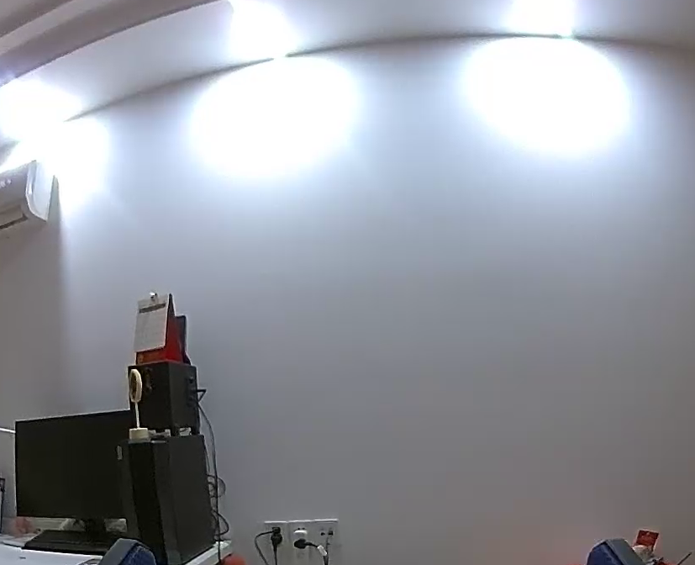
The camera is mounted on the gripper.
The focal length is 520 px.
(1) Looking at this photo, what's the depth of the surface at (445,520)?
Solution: 1.47 m
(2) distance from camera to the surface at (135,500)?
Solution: 1.27 m
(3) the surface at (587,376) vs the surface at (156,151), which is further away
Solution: the surface at (156,151)
